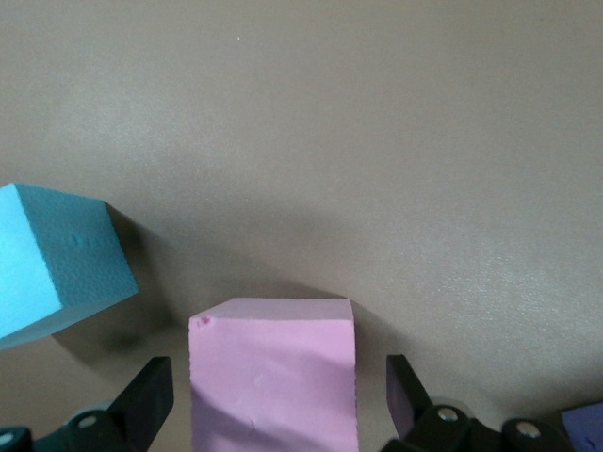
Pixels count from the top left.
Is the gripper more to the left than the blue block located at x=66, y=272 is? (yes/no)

No.

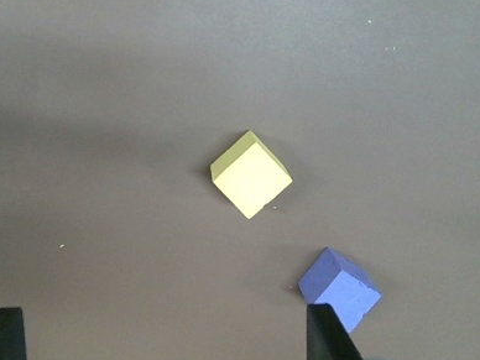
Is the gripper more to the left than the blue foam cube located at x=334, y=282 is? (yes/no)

Yes.

